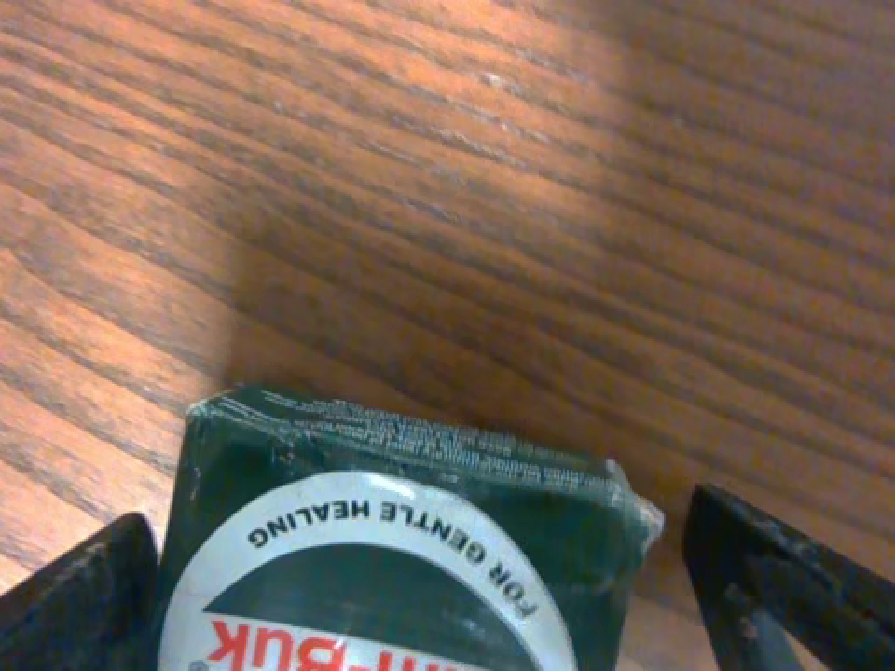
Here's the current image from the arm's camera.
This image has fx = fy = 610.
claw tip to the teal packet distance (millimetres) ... 24
